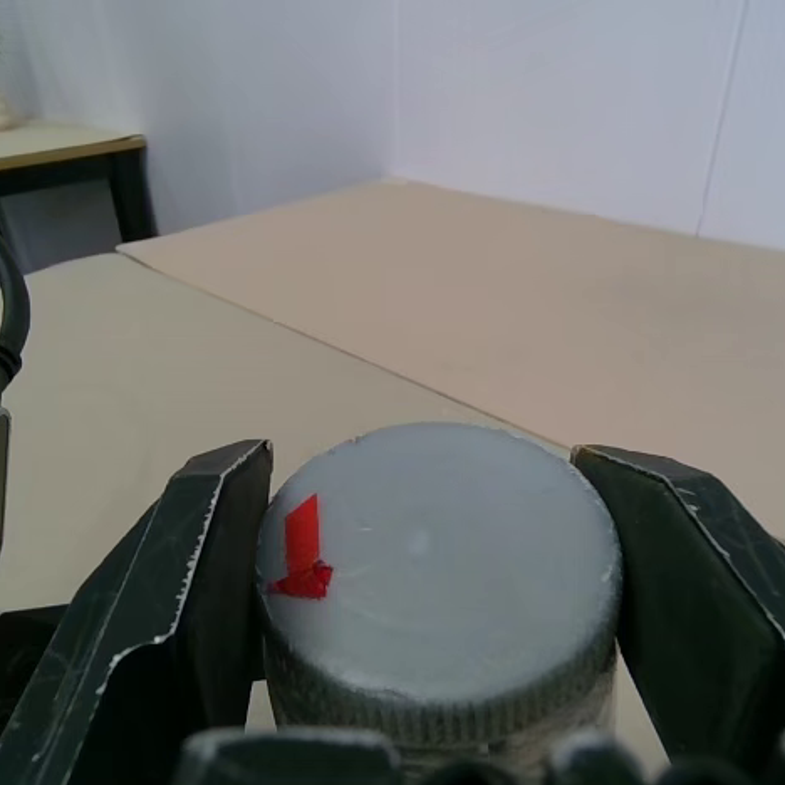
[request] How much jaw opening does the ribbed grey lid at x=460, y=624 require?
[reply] 4.3 centimeters.
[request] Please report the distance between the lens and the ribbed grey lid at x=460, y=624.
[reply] 7.3 centimeters.
